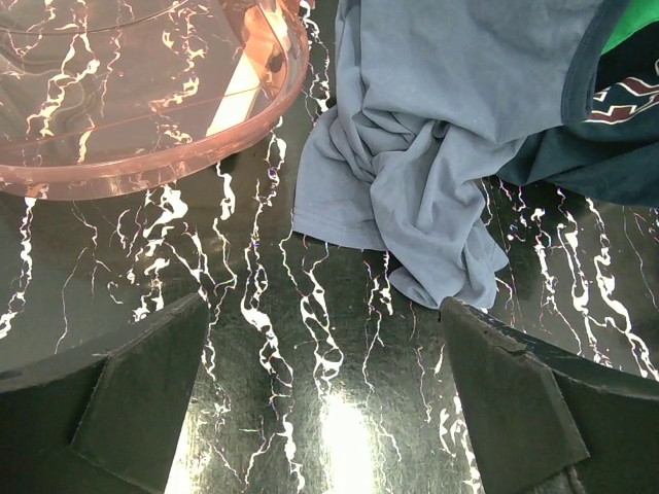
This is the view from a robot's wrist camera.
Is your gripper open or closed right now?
It is open.
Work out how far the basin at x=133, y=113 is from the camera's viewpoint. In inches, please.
16.5 inches.
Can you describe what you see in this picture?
I see my two dark gripper fingers over a glossy black surface with white marble-like veins, with a translucent pinkish-orange plastic container at the upper left and crumpled grey and dark fabric at the upper right.
